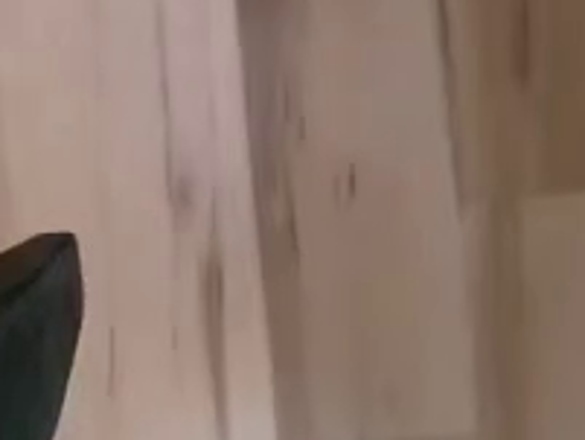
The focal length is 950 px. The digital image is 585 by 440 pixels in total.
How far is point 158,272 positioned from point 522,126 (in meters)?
0.087

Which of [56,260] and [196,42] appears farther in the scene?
[196,42]

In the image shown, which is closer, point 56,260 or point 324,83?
point 56,260

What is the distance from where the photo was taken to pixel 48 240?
104 millimetres

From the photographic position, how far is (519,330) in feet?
0.693

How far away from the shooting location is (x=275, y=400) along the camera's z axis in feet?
0.699

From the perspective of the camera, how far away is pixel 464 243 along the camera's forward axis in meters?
0.211

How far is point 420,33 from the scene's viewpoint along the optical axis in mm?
209

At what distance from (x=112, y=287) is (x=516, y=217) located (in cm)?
9.1

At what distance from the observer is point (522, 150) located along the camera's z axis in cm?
20.9

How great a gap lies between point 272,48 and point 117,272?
0.060 meters

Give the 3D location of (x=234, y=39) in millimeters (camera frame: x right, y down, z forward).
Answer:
(-13, -41, 210)

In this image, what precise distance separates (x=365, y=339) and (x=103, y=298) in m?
0.058

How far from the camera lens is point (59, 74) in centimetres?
21.1

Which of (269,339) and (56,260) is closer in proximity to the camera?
(56,260)

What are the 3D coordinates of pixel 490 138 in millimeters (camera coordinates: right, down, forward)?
(45, -18, 209)

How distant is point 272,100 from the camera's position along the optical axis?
21.0 cm

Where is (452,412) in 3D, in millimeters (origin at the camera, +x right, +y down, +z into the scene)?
(36, 42, 212)

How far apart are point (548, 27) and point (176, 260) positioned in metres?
0.098

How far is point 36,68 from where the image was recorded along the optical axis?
0.693ft

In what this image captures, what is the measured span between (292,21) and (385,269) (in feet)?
0.193
